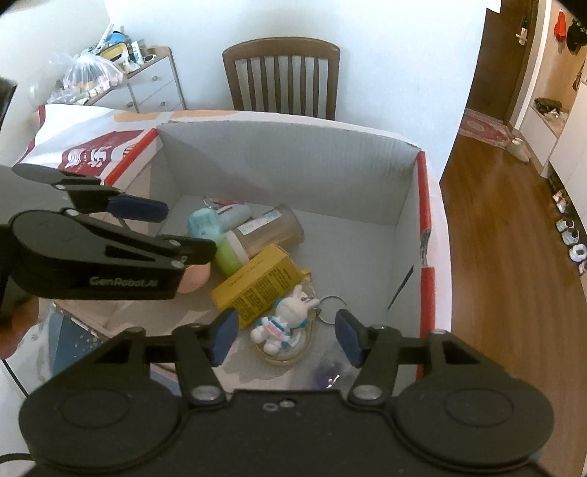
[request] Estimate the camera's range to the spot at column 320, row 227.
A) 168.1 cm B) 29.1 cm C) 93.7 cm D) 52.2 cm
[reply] B
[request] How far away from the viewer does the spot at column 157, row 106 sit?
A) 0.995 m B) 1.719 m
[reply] A
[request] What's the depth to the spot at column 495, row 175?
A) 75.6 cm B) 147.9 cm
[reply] B
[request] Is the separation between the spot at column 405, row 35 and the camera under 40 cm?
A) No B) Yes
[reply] A
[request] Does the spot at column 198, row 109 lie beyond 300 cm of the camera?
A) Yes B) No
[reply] B
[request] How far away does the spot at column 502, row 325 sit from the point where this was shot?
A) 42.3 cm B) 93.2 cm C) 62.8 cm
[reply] B
